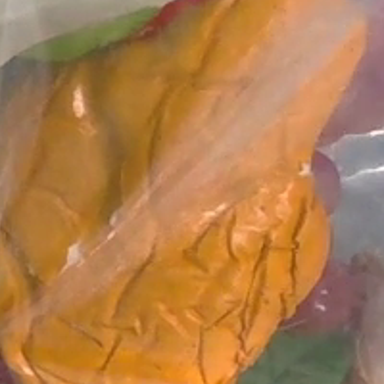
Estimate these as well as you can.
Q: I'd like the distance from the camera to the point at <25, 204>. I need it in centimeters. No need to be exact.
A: 14 cm
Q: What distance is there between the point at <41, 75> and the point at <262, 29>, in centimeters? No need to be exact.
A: 4 cm
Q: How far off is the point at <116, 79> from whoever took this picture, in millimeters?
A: 142 mm
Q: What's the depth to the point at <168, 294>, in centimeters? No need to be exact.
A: 15 cm
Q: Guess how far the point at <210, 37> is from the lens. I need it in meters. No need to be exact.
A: 0.14 m
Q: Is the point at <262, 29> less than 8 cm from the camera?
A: no
